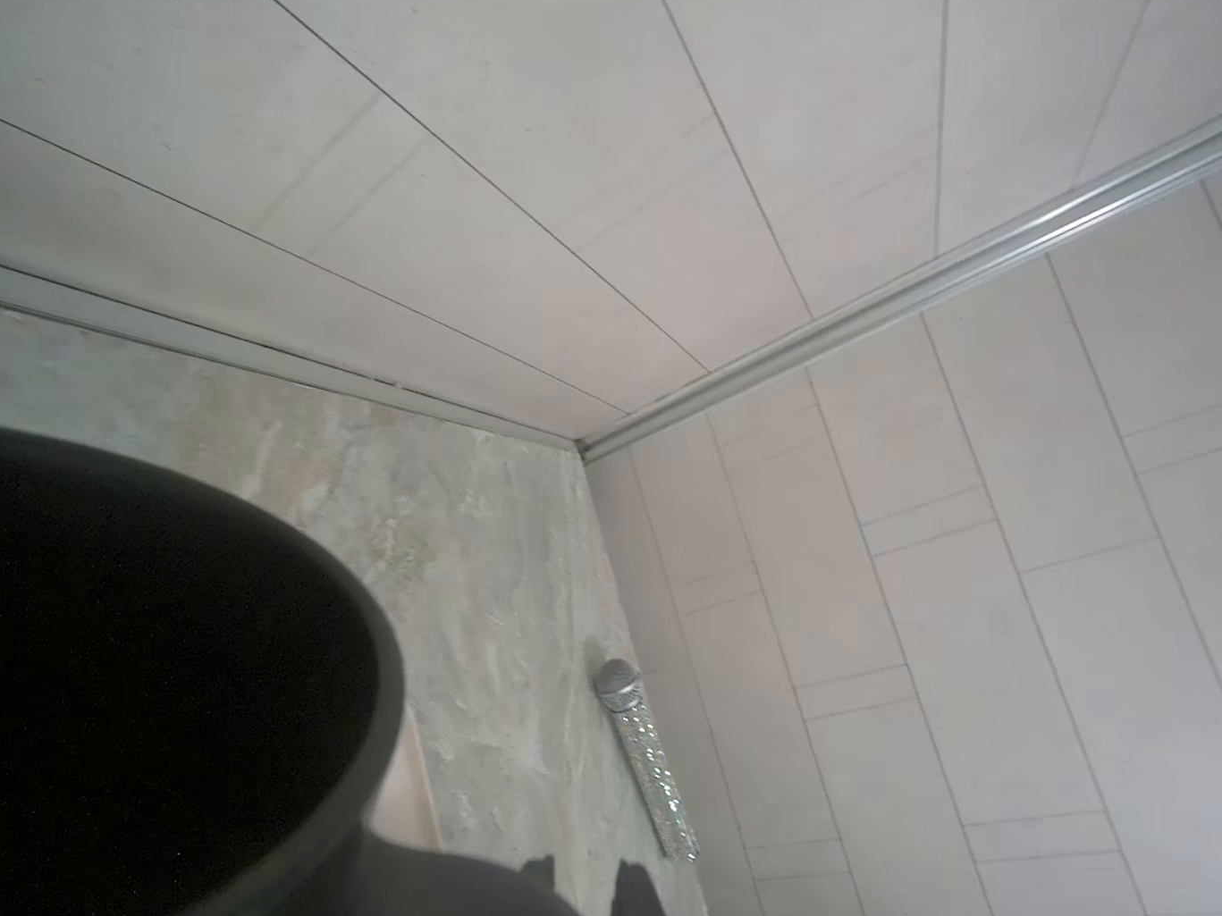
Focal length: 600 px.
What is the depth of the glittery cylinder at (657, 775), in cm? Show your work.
Real size ≈ 23.7 cm
Endpoints: (609, 660), (692, 860)
Size in the image = sqrt((692 - 609)^2 + (860 - 660)^2) = 217 px
Depth = focal length * real size / size in the image = 600 * 23.7 / 217 = 65.5 cm
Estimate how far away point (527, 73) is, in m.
0.319
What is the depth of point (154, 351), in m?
0.360
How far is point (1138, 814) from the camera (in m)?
0.589
